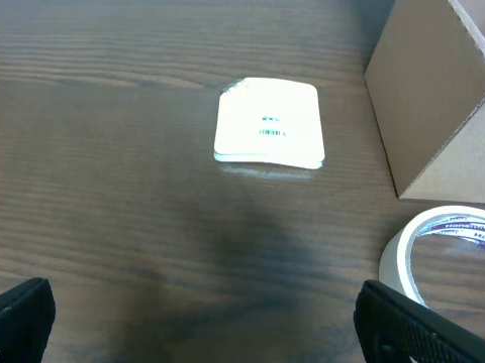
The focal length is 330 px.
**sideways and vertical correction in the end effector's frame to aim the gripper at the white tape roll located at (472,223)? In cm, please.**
The sideways and vertical offset from the gripper's axis to the white tape roll located at (472,223) is 16.0 centimetres right and 3.4 centimetres down.

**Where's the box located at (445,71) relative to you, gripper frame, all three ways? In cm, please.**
13.4 centimetres right, 4.9 centimetres up and 11.7 centimetres forward, gripper frame.

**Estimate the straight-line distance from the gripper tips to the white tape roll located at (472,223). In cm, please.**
That's about 18.7 centimetres.

